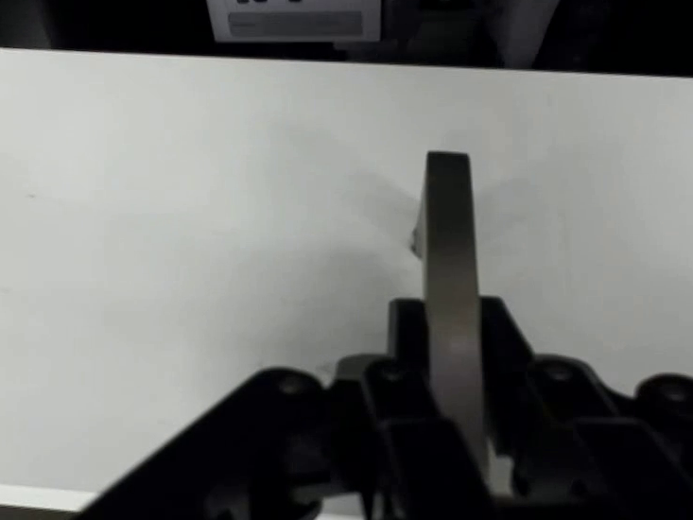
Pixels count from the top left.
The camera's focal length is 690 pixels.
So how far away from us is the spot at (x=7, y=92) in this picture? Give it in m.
0.247
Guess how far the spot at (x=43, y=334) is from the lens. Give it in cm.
18.9
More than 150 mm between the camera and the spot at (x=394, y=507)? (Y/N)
N.
